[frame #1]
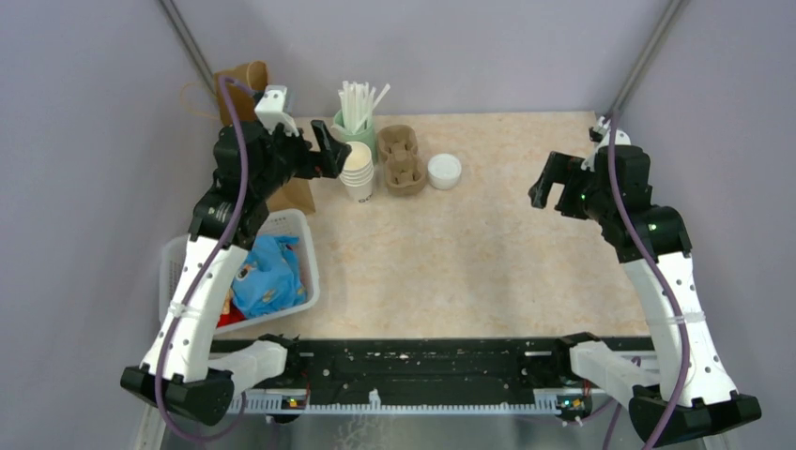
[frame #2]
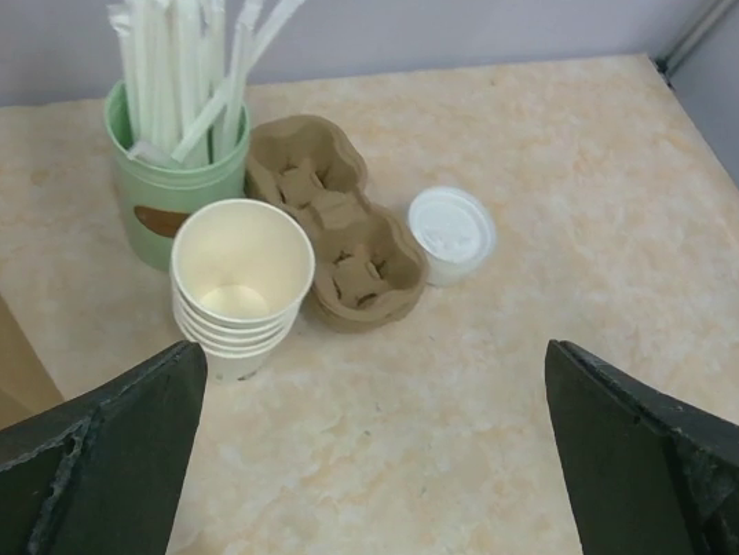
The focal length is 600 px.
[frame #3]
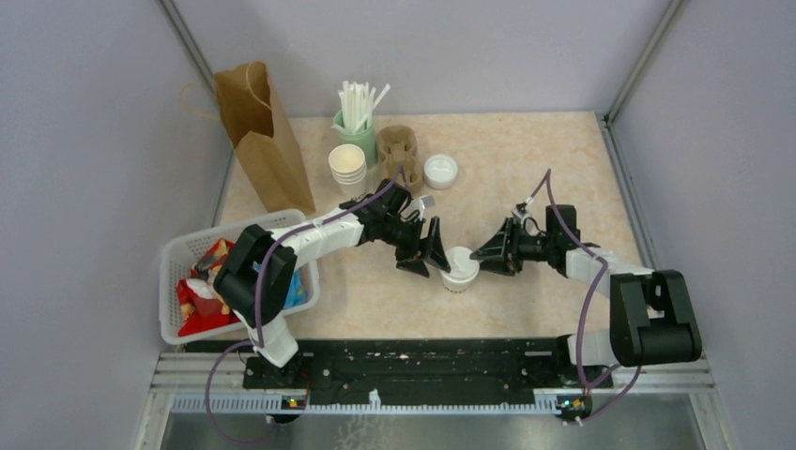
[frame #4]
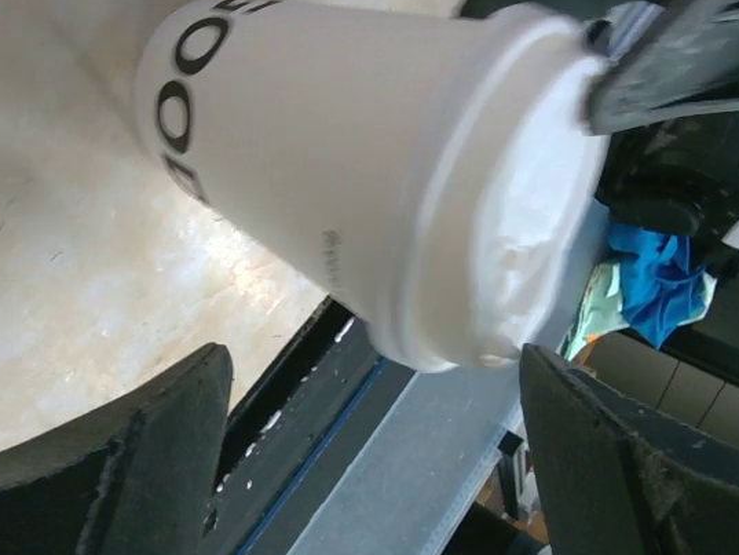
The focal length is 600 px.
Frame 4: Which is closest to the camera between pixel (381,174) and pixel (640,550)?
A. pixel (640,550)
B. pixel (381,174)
A
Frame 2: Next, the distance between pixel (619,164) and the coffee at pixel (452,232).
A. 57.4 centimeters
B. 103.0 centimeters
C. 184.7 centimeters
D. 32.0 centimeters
D
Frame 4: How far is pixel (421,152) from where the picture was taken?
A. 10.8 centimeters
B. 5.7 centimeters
A
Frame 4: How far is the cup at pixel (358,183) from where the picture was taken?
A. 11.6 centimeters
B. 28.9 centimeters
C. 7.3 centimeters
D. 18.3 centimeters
A
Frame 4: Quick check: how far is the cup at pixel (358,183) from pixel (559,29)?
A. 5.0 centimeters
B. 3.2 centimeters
A
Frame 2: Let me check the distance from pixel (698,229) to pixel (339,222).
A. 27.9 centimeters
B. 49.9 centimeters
B
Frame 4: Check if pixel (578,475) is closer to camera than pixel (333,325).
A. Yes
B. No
A
